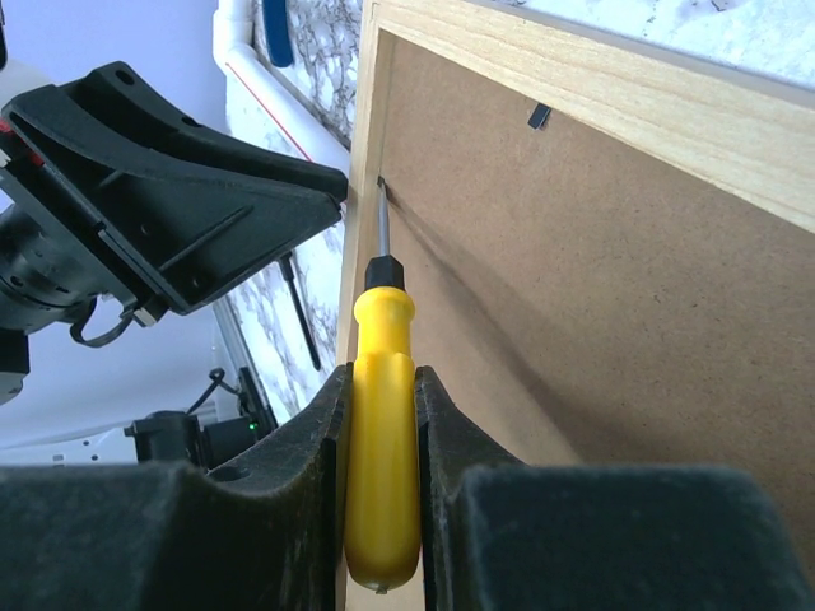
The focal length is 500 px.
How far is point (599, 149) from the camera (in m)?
0.111
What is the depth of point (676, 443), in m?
0.104
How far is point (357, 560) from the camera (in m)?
0.093
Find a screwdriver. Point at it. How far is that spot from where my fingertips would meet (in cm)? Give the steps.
Where the fingertips would meet: at (392, 374), depth ≈ 14.9 cm
Screwdriver: at (383, 537), depth ≈ 9.5 cm
Forward = object depth − fingertip depth = 9.5 − 14.9 = -5.4 cm
Right of the fingertips ≈ 0.1 cm
Down from the fingertips ≈ 2.4 cm
Total distance = √(forward² + right² + down²) = √((-5.4)² + 0.1² + 2.4²) = 5.9 cm
